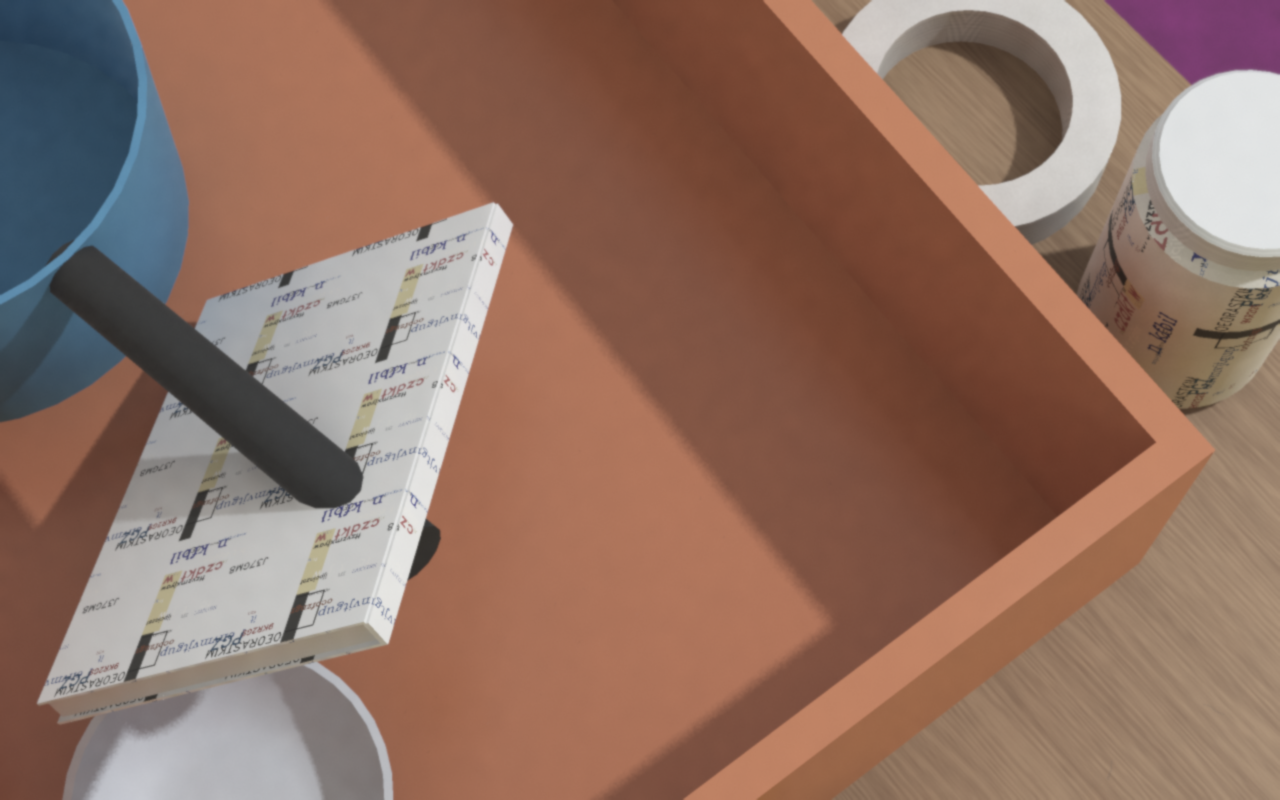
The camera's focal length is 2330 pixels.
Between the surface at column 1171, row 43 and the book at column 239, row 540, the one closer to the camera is the book at column 239, row 540.
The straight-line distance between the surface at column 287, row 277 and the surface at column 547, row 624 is 16 centimeters.
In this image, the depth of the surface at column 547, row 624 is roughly 84 centimeters.
